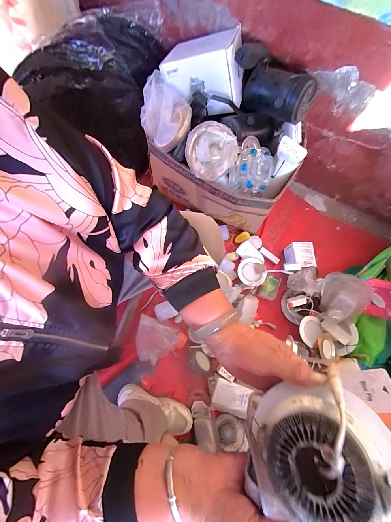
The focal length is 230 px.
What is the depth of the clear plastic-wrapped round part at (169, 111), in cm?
60.3
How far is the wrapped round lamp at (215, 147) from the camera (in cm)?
60.6
